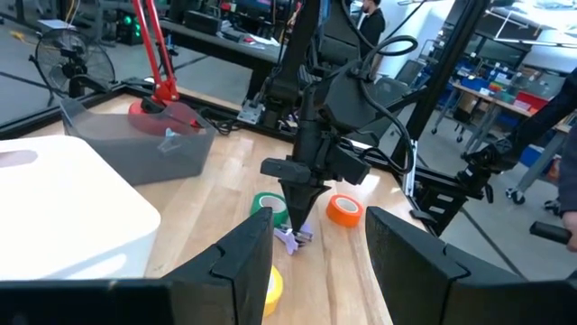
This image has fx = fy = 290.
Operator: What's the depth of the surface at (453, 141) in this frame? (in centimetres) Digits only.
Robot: 497
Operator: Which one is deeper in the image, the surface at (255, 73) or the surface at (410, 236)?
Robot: surface at (255, 73)
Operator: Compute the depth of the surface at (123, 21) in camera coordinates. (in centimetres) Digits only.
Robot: 441
